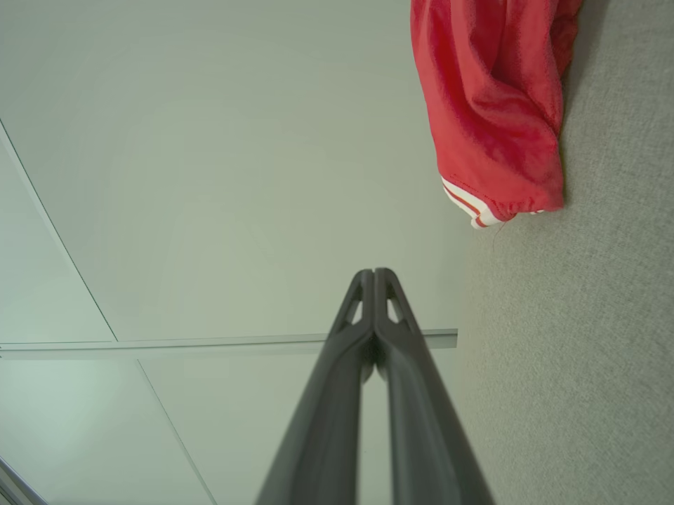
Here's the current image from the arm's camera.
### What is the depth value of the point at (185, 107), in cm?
44.7 cm

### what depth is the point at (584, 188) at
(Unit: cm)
17.5 cm

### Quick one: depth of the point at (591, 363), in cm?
17.5 cm

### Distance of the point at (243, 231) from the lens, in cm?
52.4 cm

